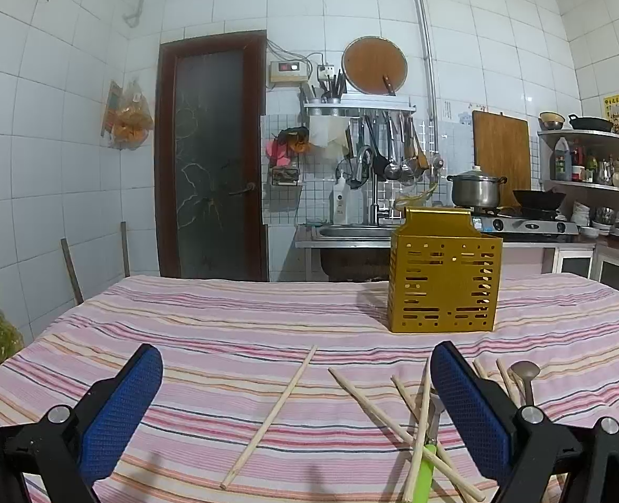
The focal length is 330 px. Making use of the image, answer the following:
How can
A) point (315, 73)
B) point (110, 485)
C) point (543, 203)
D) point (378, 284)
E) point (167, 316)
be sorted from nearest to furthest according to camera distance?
point (110, 485), point (167, 316), point (378, 284), point (543, 203), point (315, 73)

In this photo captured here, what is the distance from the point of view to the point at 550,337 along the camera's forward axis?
1.120 ft

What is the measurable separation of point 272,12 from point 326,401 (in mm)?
1965

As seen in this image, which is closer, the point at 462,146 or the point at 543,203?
the point at 543,203

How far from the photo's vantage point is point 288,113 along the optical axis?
1620mm

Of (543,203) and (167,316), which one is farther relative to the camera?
(543,203)

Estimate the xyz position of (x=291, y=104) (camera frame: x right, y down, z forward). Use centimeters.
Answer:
(-9.2, -78.2, 161.0)

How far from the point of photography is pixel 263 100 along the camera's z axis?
1.608 metres

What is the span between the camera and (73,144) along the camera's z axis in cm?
119.2

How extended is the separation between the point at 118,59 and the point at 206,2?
24.70 inches

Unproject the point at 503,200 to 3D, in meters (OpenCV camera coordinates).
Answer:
(1.152, -0.305, 1.677)

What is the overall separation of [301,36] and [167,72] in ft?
2.614

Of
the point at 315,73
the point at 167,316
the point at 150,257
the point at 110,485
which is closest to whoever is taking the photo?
the point at 110,485

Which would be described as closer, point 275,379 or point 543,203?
point 275,379

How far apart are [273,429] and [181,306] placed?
30.7cm

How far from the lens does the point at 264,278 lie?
178.5 centimetres

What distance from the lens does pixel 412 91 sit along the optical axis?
1.604 m

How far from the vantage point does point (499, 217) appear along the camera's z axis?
1.271 metres

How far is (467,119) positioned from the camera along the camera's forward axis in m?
1.632

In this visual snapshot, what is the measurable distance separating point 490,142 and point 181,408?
6.493 feet

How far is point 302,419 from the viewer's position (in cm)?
24.2

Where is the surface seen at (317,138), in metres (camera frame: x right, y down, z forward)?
(0.043, -0.537, 1.483)

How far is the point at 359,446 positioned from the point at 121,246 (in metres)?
1.880
